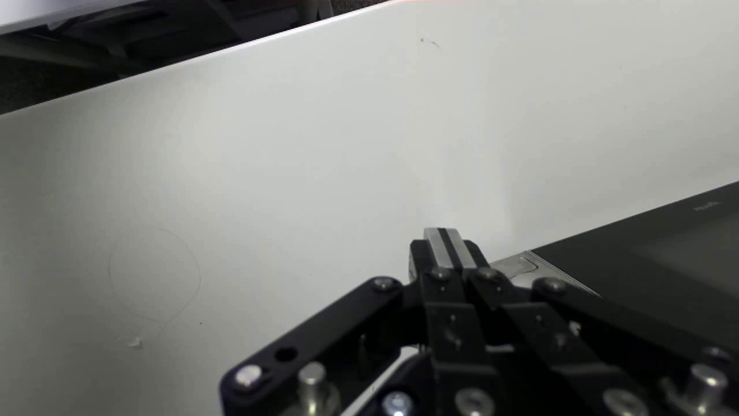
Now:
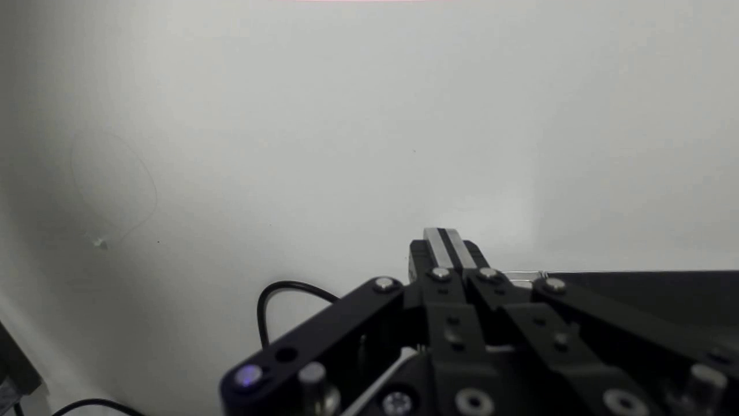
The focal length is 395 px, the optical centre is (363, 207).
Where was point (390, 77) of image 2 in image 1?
[393, 133]
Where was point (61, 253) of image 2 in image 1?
[87, 370]
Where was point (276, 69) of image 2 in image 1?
[307, 143]
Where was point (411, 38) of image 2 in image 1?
[403, 105]
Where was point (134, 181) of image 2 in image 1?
[178, 267]
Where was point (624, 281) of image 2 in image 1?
[580, 238]
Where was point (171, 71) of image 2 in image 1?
[217, 161]
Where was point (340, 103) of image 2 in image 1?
[359, 159]
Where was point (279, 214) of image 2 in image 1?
[317, 261]
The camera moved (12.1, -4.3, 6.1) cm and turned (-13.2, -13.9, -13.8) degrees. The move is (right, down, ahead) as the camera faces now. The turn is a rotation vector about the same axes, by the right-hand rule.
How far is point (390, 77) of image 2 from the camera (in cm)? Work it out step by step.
Same point in image 1: (393, 133)
Lens distortion: small
Corrected for the turn = (393, 133) rotated by (13.2, 13.9, 13.8) degrees = (530, 49)
Disparity in x = 530 − 390 = 140 px
Pixels from centre = 530 − 363 = 167 px
Depth = (focal length × move right − pixels from centre × move ahead) / disparity = (395 × 12.1 − 167 × 6.1) / 140 = (4779.5 − 1018.7) / 140 = 3760.8 / 140 = 26.9 cm
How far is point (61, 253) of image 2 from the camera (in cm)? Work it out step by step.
Same point in image 1: (87, 370)
Lens distortion: small
Corrected for the turn = (87, 370) rotated by (13.2, 13.9, 13.8) degrees = (204, 211)
Disparity in x = 204 − 61 = 143 px
Pixels from centre = 204 − 363 = -159 px
Depth = (focal length × move right − pixels from centre × move ahead) / disparity = (395 × 12.1 − (-159) × 6.1) / 143 = (4779.5 − (-969.9)) / 143 = 5749.4 / 143 = 40.2 cm
